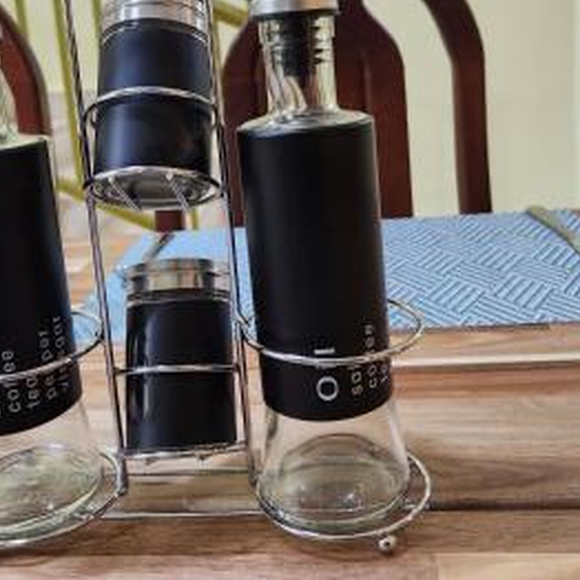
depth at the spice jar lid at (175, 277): 0.525 meters
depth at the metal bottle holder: 0.507 meters
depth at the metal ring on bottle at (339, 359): 0.469 meters
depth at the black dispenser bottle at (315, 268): 0.467 meters
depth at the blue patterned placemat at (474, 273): 0.844 meters
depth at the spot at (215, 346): 0.515 meters
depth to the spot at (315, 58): 0.480 meters
